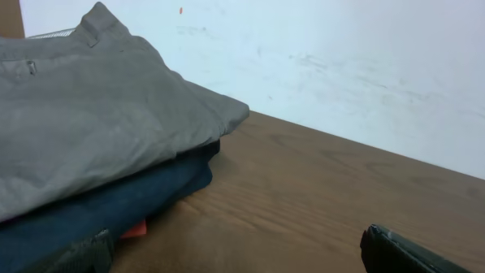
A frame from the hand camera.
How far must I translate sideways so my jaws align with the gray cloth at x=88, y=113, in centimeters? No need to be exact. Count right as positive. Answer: -11
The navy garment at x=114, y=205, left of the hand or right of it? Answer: left
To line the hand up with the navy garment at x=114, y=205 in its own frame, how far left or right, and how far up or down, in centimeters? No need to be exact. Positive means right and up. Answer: (-9, -6)
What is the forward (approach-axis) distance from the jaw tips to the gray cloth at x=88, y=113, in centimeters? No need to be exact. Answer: 12
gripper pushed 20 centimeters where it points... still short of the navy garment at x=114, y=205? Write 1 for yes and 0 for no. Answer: 0
